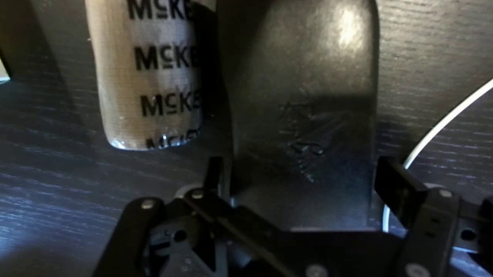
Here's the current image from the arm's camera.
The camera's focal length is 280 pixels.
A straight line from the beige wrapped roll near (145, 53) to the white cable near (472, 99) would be 0.169 m long.
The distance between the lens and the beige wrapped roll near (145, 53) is 0.121 m.
